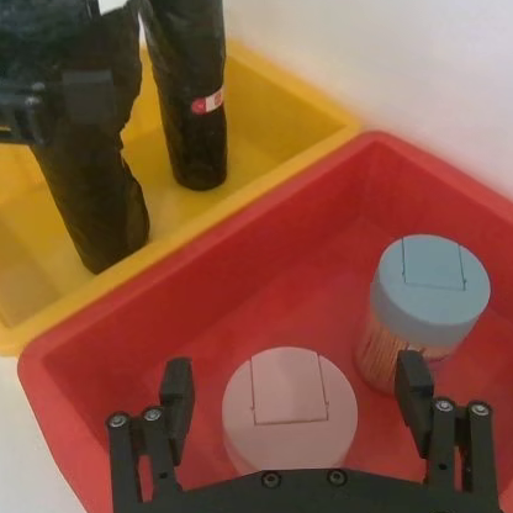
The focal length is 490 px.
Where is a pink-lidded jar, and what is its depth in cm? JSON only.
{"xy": [286, 422], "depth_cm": 16.9}
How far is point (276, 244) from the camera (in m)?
0.276
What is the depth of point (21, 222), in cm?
32.3
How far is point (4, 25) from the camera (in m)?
0.178
